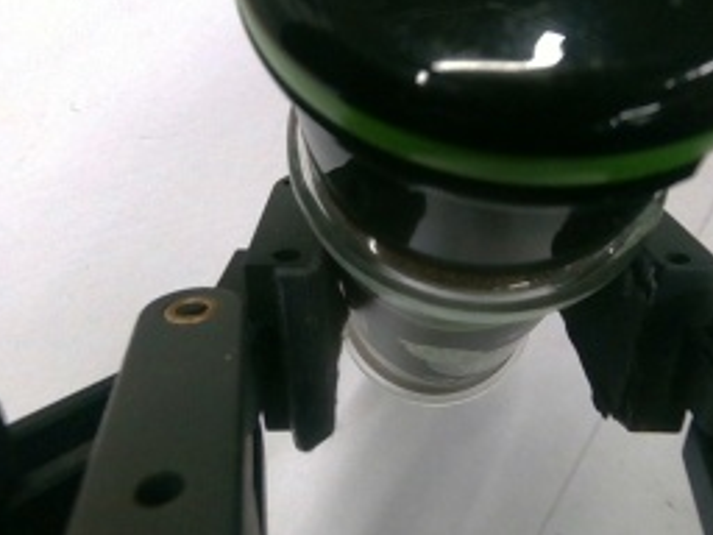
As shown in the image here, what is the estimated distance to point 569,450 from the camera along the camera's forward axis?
0.16m

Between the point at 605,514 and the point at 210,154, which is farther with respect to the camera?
the point at 210,154

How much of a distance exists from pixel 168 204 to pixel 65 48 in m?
0.07

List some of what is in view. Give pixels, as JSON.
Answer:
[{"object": "glass jar", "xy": [449, 316]}]

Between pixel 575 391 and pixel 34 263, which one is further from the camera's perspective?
pixel 34 263

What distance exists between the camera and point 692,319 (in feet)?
0.24

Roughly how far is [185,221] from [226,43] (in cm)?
6.9

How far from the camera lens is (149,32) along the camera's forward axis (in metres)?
0.22

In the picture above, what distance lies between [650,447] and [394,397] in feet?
0.23

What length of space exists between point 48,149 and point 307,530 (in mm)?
144

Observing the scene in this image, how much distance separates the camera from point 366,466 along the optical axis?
0.16 m

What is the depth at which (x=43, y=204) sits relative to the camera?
195 mm

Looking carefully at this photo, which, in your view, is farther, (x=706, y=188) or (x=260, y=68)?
(x=260, y=68)

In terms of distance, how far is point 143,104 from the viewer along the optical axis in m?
0.21

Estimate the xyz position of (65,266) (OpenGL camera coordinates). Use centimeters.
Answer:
(-8.6, 0.0, -18.7)

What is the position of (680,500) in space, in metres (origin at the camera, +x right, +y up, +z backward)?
(0.085, -0.061, -0.150)

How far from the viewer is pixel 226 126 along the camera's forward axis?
20.2cm

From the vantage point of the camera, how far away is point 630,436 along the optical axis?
6.15 inches
